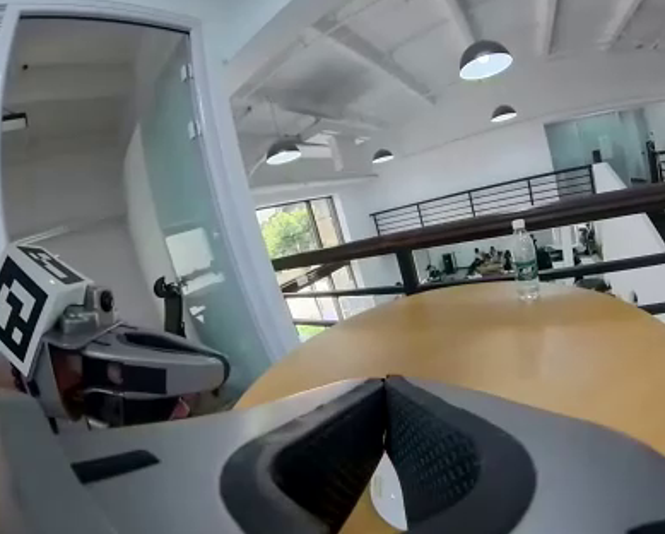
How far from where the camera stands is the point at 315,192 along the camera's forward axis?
608.7cm

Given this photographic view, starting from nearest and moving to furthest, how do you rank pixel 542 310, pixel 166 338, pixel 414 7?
pixel 166 338, pixel 542 310, pixel 414 7

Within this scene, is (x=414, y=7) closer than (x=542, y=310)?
No

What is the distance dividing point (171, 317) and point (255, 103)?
139.70 inches

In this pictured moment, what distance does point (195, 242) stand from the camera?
151.4cm

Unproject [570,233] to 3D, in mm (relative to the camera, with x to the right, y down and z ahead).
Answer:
(5118, -661, 4095)

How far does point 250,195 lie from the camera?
1.350 metres

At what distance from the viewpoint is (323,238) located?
6512mm

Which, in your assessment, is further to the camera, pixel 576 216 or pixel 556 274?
pixel 556 274

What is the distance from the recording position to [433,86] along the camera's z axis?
4754mm

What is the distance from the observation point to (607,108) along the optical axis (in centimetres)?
294.8

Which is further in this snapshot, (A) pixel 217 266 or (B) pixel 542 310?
(A) pixel 217 266

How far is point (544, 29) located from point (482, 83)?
6.452 ft

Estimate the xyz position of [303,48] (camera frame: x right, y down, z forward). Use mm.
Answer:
(-508, -2779, 2740)

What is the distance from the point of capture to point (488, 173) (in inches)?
206.70

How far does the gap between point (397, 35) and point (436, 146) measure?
3.277 metres

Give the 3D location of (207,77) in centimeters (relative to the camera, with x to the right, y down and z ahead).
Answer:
(-71.2, -97.3, 115.7)

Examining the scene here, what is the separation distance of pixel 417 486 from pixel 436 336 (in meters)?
0.608

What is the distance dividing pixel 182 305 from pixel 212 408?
2.912 ft

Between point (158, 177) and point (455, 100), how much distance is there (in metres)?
6.296

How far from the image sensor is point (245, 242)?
1311mm

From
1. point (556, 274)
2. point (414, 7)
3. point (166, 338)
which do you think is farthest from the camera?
point (414, 7)

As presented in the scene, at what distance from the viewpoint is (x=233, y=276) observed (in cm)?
134.4
